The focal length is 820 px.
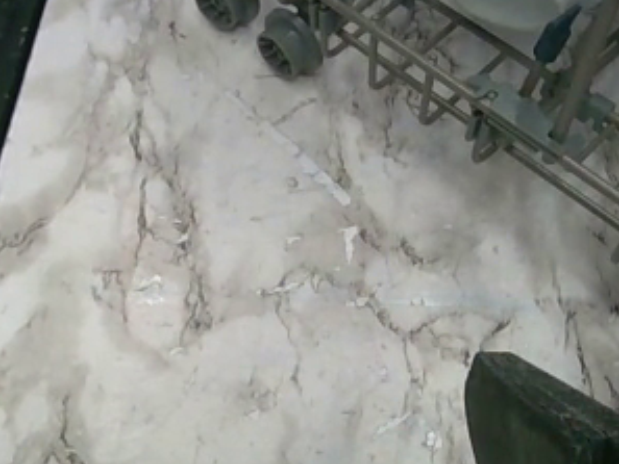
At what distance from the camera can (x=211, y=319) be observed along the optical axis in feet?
1.172

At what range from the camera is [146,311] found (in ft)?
1.181

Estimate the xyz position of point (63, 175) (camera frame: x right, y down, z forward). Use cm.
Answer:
(-12.0, -2.7, 39.6)

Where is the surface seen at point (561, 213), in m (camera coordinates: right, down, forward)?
(0.114, -0.008, 0.379)

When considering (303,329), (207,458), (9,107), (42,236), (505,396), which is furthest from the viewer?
(9,107)

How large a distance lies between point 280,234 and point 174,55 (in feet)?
0.402

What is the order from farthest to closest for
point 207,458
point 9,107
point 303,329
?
point 9,107
point 303,329
point 207,458

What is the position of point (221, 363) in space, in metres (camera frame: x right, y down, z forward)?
(-0.038, 0.056, 0.347)

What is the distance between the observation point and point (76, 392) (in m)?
0.342

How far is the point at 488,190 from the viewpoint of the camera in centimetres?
38.6

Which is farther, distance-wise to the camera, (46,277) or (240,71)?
(240,71)

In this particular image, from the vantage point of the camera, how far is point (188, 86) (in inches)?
16.57

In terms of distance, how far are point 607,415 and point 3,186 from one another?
0.343m

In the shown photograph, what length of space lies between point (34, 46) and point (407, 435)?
0.924 ft

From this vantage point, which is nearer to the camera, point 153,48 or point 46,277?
point 46,277

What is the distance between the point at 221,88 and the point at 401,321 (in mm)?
154

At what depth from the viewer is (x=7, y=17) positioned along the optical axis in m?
0.447

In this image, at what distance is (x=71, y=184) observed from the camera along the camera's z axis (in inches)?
15.47

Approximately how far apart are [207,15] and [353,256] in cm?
15.7

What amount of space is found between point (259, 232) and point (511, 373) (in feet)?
0.835

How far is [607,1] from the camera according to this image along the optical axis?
256 millimetres

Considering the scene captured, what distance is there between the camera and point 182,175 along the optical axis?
15.53 inches

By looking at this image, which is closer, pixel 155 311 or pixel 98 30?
pixel 155 311
